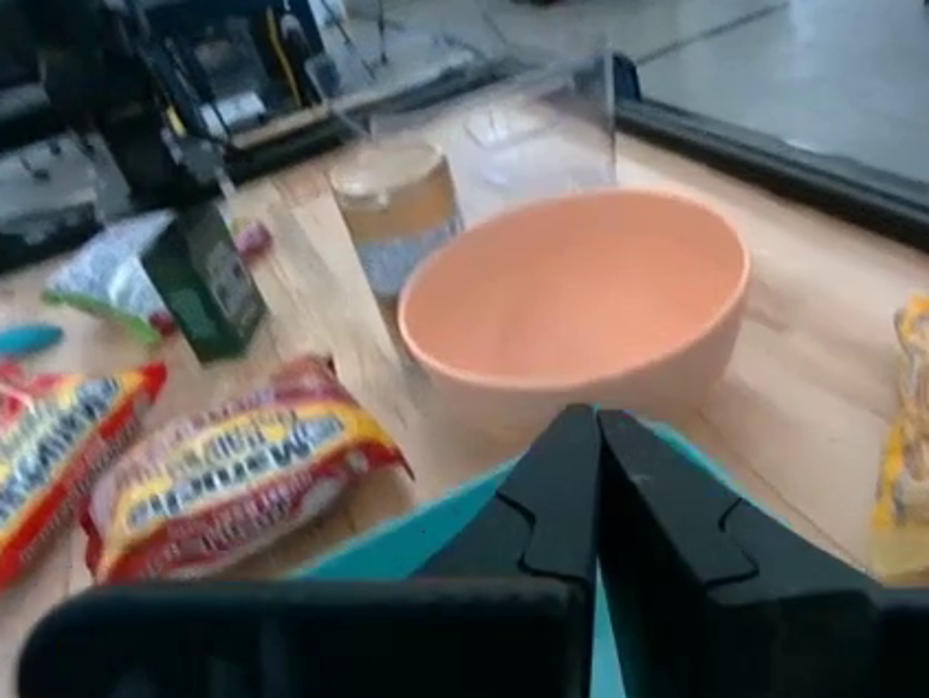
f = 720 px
Operator: ok so the orange bowl at (577,304) and the packet at (245,467), which one is further away from the camera in this shot
Robot: orange bowl
Operator: Guess the length of the packet at (245,467). Measure in centimeters.
Robot: 13.2
Operator: how far apart the orange bowl at (577,304) and the packet at (245,467)
Measure in centimeters.
Robot: 17.8
